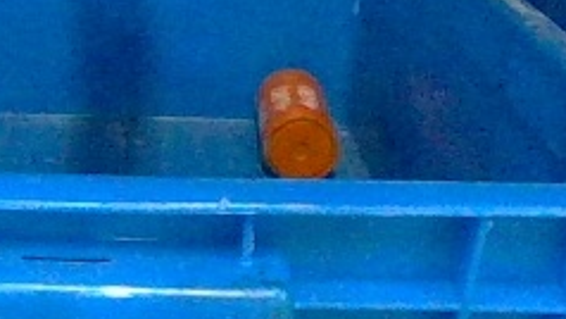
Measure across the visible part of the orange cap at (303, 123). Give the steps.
Actual size ≈ 4.3 cm
Edges: (259, 127), (332, 121)
Apparent size = sqrt((332 - 259)^2 + (127 - 121)^2) = 73 px
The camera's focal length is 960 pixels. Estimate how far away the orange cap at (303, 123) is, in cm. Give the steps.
Distance from the camera = focal length * actual size / apparent size = 960 * 4.3 / 73 = 56.5 cm
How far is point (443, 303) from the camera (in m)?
0.22
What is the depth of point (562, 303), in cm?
22.3
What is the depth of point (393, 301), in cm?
22.2
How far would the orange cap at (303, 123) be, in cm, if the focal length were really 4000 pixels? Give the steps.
Distance from the camera = focal length * actual size / apparent size = 4000 * 4.3 / 73 = 235.6 cm
